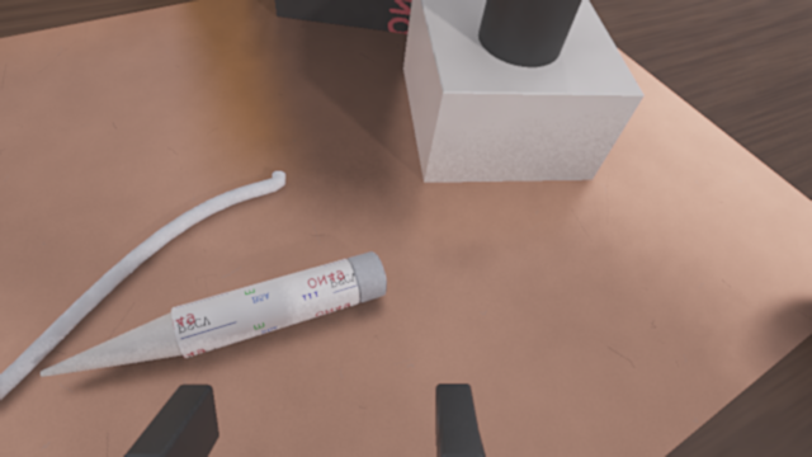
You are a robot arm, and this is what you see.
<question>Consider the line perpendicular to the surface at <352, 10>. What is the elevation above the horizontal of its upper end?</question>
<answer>0°.</answer>
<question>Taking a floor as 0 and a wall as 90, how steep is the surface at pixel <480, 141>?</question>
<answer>90°.</answer>
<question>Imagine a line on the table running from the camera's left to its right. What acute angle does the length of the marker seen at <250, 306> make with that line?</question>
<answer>23°.</answer>
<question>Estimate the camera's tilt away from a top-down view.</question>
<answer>36°.</answer>
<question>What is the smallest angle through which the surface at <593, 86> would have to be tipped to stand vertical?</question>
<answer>89°.</answer>
